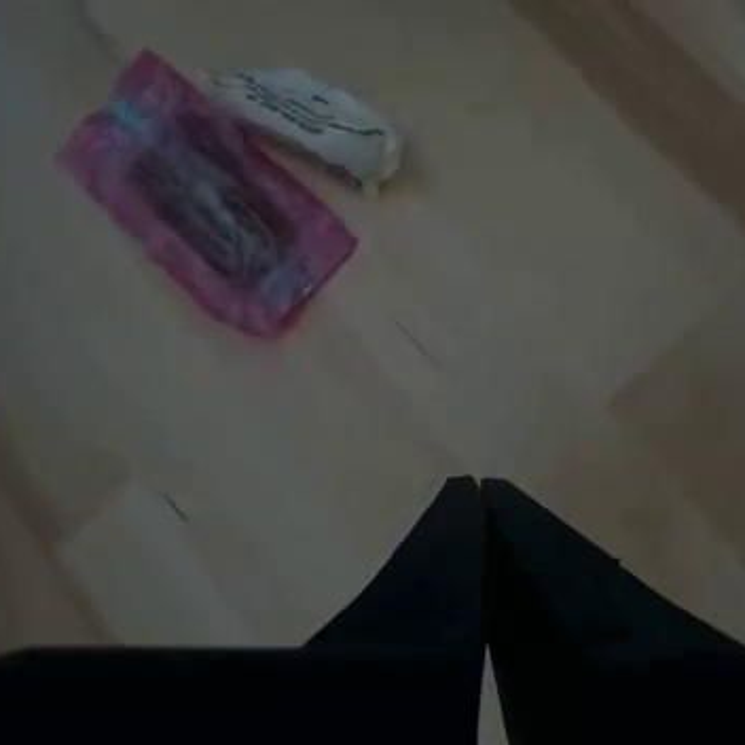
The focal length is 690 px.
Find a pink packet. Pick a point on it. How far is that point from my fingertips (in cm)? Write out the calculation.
Where the fingertips would meet: at (485, 505), depth ≈ 10.9 cm
Pink packet: at (235, 229), depth ≈ 23.8 cm
Ahead = object depth - fingertip depth = 23.8 - 10.9 = 12.9 cm
Right of the fingertips ≈ -7.3 cm
Down from the fingertips ≈ -7.3 cm
Total distance = √(ahead² + right² + down²) = √(12.9² + (-7.3)² + (-7.3)²) = 16.5 cm
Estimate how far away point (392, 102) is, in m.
0.234
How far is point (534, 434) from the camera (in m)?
0.216
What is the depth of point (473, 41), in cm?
23.0
